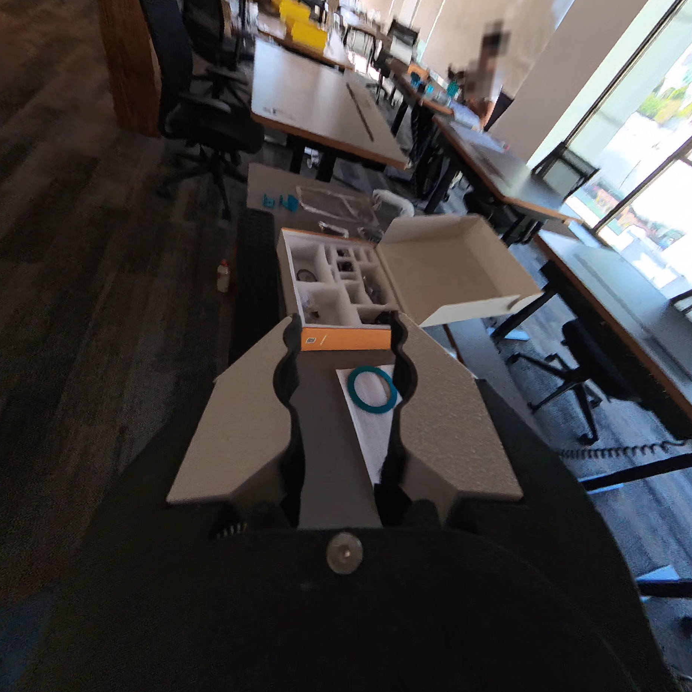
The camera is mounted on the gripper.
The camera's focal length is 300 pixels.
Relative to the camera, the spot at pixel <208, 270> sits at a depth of 165.7 centimetres.
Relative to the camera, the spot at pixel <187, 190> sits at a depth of 200.4 centimetres.
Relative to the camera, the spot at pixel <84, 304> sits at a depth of 132.0 centimetres.
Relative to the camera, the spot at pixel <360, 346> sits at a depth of 72.9 centimetres.
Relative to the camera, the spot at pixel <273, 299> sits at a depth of 71.9 centimetres.
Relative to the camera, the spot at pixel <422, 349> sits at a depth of 10.6 centimetres.
